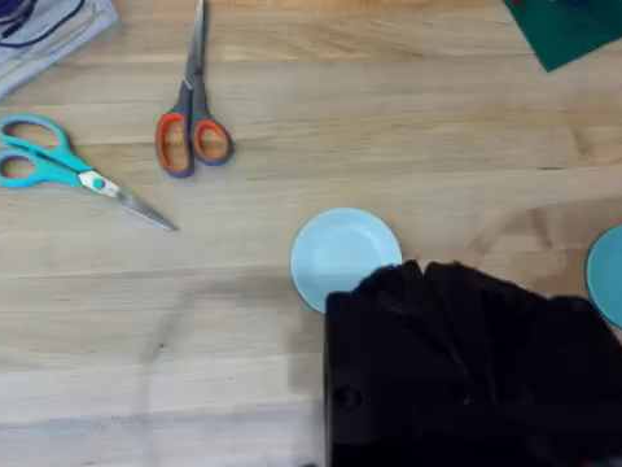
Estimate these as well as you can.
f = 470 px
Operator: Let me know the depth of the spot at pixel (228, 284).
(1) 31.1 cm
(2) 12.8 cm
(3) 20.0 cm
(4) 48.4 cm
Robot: 4
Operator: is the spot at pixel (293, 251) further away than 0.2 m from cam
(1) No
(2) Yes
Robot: 2
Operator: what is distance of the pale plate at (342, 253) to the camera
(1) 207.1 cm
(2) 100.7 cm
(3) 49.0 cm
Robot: 3
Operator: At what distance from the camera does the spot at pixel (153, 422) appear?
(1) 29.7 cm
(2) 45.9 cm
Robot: 2
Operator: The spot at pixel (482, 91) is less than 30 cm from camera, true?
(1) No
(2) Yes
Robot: 1
